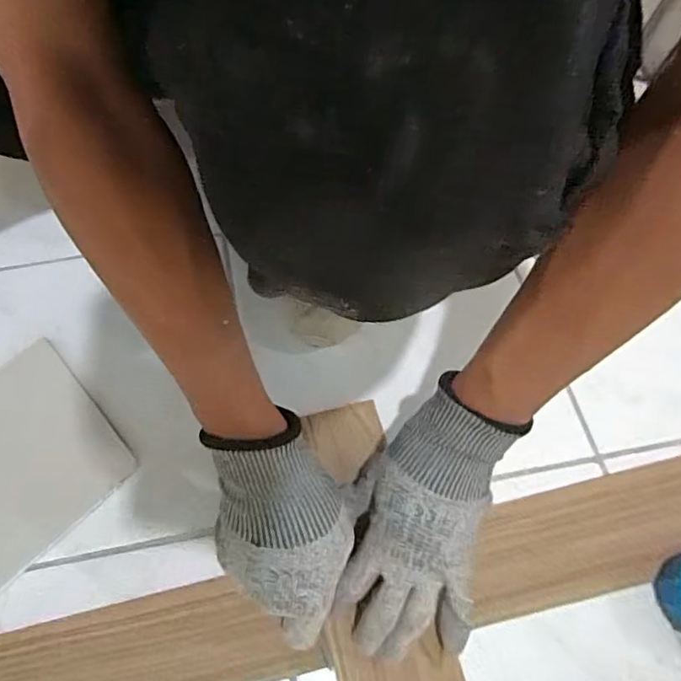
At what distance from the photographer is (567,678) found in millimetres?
482

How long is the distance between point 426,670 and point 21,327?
47.1 cm

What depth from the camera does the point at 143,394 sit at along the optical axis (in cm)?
52.4

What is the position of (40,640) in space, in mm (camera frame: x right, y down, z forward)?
(-240, 233, 441)

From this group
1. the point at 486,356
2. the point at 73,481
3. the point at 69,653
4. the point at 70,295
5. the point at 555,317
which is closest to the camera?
the point at 555,317

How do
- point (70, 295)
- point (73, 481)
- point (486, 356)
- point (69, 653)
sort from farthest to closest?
point (70, 295)
point (73, 481)
point (69, 653)
point (486, 356)

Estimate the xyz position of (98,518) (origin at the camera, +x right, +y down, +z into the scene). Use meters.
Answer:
(-0.216, 0.152, 0.479)

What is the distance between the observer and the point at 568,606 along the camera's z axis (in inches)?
19.82

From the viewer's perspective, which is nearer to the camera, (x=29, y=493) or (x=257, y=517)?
(x=257, y=517)

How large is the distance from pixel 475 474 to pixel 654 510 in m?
0.201

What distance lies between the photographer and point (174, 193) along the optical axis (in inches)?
12.72

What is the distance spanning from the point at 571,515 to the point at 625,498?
0.049 meters

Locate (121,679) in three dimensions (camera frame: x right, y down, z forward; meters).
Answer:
(-0.170, 0.251, 0.434)

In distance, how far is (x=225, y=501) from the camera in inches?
15.91

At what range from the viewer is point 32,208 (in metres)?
0.597

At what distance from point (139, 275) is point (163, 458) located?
0.795ft

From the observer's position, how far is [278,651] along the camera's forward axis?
1.493ft

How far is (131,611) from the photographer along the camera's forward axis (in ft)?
1.489

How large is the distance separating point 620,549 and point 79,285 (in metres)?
0.559

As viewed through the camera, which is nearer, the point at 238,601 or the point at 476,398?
the point at 476,398

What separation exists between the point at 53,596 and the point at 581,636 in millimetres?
424

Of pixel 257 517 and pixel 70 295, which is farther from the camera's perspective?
pixel 70 295

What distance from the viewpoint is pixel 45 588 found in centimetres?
45.5
